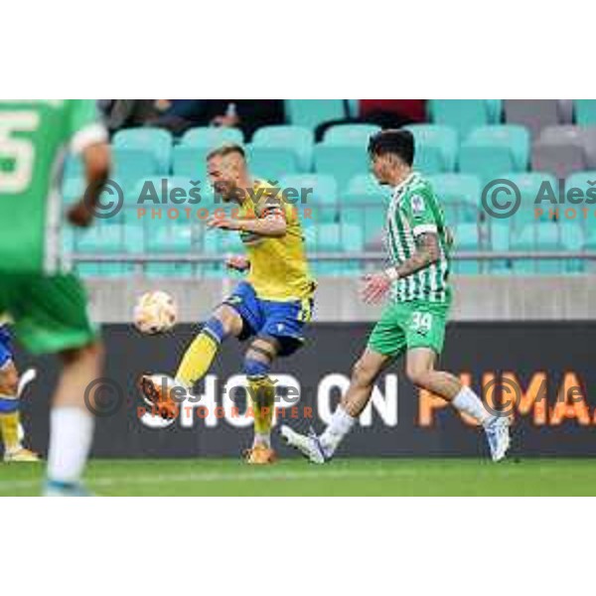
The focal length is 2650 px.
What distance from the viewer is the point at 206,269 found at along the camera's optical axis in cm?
1309

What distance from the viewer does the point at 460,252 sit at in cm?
1320

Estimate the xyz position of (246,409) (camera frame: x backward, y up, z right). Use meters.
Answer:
(-12.55, -0.53, -0.24)

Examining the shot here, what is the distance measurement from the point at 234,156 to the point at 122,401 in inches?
50.5

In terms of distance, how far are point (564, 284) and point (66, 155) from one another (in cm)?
522

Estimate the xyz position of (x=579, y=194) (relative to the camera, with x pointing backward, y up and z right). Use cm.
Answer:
(-1376, 54, 146)

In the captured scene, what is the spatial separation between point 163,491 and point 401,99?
4.30 metres

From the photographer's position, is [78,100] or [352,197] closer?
[78,100]

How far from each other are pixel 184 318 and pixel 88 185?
15.9 ft

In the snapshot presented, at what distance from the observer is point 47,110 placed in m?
8.29

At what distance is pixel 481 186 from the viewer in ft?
46.6

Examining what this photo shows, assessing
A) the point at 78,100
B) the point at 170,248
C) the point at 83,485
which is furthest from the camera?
the point at 170,248

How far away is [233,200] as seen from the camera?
1230 centimetres

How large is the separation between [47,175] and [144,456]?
444 centimetres

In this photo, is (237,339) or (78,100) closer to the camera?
(78,100)

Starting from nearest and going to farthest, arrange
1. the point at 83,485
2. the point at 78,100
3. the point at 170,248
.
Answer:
the point at 78,100, the point at 83,485, the point at 170,248

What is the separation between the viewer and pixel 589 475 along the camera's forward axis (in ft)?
38.9

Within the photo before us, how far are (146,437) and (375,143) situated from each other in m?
1.85

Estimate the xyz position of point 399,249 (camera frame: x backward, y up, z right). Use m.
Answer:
(-11.62, 0.21, 0.45)

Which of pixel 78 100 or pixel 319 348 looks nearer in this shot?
pixel 78 100

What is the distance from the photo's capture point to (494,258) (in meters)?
13.2

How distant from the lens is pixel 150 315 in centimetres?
1280

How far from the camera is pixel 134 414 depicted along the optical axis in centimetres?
1255
